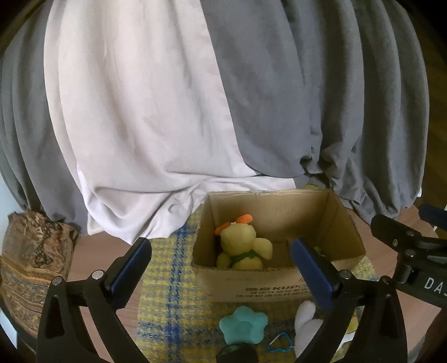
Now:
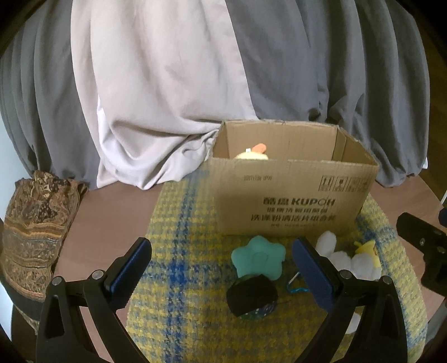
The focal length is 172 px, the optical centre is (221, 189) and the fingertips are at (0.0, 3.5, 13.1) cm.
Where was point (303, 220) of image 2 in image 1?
[284, 295]
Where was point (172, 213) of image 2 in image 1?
[163, 276]
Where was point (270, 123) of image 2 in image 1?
[256, 194]
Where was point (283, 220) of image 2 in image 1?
[265, 296]
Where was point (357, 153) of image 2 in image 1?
[345, 227]
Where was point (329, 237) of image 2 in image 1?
[309, 306]
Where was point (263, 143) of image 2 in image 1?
[249, 213]
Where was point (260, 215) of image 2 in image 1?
[243, 295]
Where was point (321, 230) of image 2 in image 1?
[302, 298]
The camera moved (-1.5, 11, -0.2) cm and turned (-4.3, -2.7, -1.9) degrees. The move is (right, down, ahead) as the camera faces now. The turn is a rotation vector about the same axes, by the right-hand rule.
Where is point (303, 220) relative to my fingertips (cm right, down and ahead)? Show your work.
In image 1: (284, 295)
Lens distortion: too large to triangulate
Depth by eye ≈ 23.4 cm
Right of the camera ≈ 12.2 cm
Down from the camera ≈ 4.6 cm
Offset = (right, down, depth) − fingertips = (12.2, 4.6, 23.4) − (0.0, 3.5, 13.1) = (12.2, 1.1, 10.3) cm
Between the fingers? no
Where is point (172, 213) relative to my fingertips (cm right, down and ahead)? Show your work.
In image 1: (163, 276)
Lens distortion: too large to triangulate
Depth by eye ≈ 34.9 cm
Right of the camera ≈ -10.2 cm
Down from the camera ≈ 5.0 cm
Offset = (right, down, depth) − fingertips = (-10.2, 5.0, 34.9) − (0.0, 3.5, 13.1) = (-10.2, 1.5, 21.8) cm
Between the fingers? no
